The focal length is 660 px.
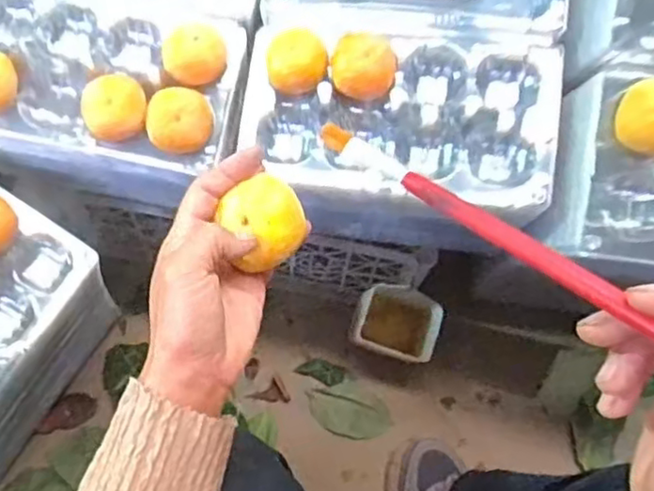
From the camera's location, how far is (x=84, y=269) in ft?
2.069

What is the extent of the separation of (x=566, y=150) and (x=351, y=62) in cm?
19.0

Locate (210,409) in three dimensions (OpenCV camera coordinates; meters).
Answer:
(-0.064, 0.089, 0.356)

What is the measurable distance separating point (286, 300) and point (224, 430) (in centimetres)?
50.0

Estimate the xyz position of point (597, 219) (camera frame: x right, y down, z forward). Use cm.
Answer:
(20.2, -1.9, 53.8)

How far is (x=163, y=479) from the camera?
0.330 m

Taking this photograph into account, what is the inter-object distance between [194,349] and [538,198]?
335 millimetres

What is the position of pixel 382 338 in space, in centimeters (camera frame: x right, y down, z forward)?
(6.6, 11.6, 84.3)

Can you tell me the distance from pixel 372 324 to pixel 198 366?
0.518m

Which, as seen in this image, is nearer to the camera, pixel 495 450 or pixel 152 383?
pixel 152 383

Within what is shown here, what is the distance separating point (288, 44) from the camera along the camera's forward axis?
557 millimetres

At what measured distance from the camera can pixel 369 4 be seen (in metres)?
0.637

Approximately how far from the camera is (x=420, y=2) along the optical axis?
2.086 feet

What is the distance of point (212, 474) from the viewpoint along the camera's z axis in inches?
13.70

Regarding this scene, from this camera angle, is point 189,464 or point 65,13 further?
point 65,13

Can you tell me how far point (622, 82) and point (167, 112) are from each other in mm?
358

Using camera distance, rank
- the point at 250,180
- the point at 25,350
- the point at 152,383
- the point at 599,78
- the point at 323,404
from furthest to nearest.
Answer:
the point at 323,404, the point at 25,350, the point at 599,78, the point at 250,180, the point at 152,383

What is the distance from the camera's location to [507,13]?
0.617 metres

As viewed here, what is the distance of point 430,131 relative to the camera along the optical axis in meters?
0.582

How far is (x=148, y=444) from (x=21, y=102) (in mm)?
392

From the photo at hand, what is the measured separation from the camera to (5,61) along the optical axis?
0.565 metres

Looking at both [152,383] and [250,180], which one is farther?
[250,180]

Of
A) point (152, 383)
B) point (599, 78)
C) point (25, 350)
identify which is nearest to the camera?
point (152, 383)
